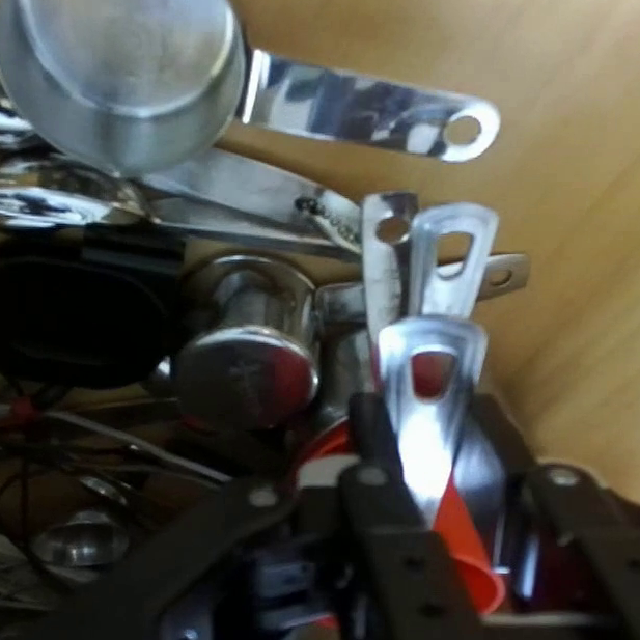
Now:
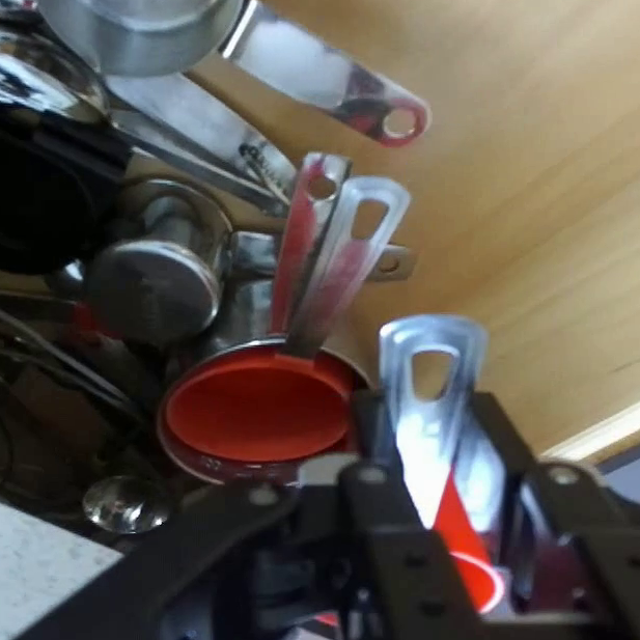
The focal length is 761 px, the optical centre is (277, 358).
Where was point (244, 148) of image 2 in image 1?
[301, 203]
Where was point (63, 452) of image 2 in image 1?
hidden
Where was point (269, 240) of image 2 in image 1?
[357, 286]
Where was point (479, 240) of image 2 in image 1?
[597, 223]
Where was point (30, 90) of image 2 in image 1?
[60, 211]
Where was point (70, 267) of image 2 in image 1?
[161, 365]
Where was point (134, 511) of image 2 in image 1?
hidden
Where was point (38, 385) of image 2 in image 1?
[166, 483]
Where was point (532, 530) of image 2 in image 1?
on the gripper
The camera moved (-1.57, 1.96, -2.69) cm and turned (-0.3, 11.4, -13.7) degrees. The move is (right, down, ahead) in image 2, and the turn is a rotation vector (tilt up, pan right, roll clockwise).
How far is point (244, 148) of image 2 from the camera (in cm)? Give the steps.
Match in image 1: (301, 203)
Lens distortion: small
Without the rotation = (301, 203) rotated by (0.3, -11.4, 13.7) degrees = (187, 190)
Parallax in x = 187 - 244 = -57 px
Pixels from centre = 187 - 277 = -90 px
Depth = (focal length * move right - pixels from centre * move ahead) / parallax = (761 * (-1.57) - (-90) * (-2.69)) / (-57) = (-1194.77 - 242.1) / (-57) = -1436.87 / (-57) = 25.2 cm
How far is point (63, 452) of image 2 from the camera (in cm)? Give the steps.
Match in image 1: hidden, so can't triangulate
Estimated depth ≈ 36.5 cm
